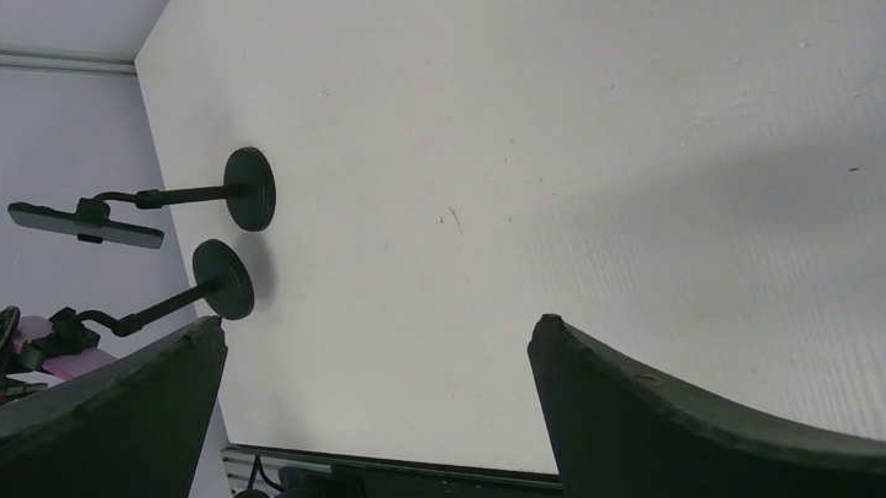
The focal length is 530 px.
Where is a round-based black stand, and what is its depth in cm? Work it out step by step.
Pixel: (221, 271)
Edges: (206, 242), (241, 318)
Apparent size = √((241 − 206)² + (318 − 242)²) = 84 px
Actual size ≈ 10.8 cm
Depth = focal length × actual size ÷ apparent size = 530 × 10.8 ÷ 84 = 68.1 cm
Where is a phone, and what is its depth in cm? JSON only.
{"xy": [36, 217], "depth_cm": 53.4}
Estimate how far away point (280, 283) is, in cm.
70.2
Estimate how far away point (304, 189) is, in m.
0.628
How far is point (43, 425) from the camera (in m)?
0.072
